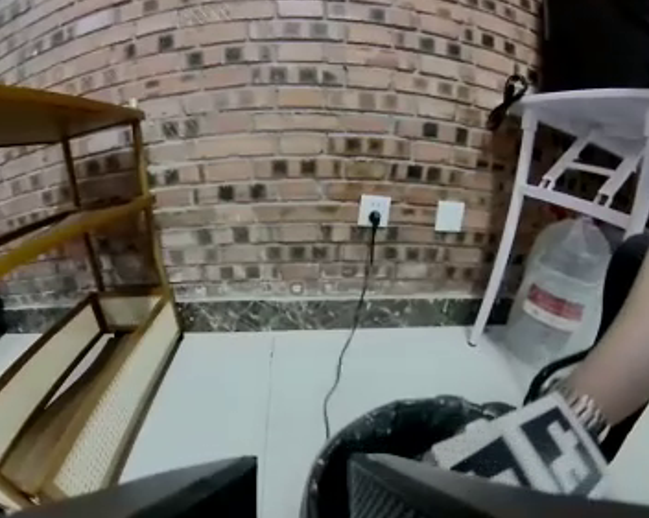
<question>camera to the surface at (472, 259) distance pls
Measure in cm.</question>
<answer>91.5 cm</answer>
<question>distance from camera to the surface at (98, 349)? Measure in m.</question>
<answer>0.677 m</answer>
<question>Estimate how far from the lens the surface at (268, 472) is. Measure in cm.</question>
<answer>41.7 cm</answer>
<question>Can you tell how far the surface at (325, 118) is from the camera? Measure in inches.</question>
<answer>28.5 in</answer>
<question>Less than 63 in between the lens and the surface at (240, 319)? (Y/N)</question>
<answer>Y</answer>
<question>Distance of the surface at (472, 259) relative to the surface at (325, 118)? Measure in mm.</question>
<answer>638 mm</answer>
